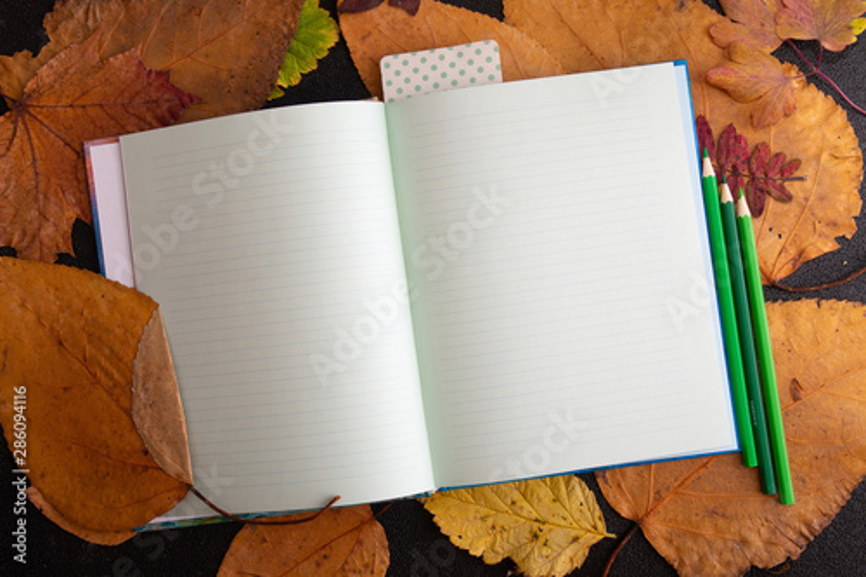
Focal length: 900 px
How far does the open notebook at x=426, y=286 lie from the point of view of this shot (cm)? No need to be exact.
Approximately 48 centimeters.

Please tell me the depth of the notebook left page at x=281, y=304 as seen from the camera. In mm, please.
It's 475 millimeters away.

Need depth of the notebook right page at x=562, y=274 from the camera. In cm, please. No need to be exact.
Roughly 49 centimeters.

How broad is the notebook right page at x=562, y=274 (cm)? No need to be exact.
That'd be about 16 centimeters.

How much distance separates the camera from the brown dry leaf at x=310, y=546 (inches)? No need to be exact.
Its depth is about 20 inches.

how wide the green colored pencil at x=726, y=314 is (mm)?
I'd estimate 6 millimeters.

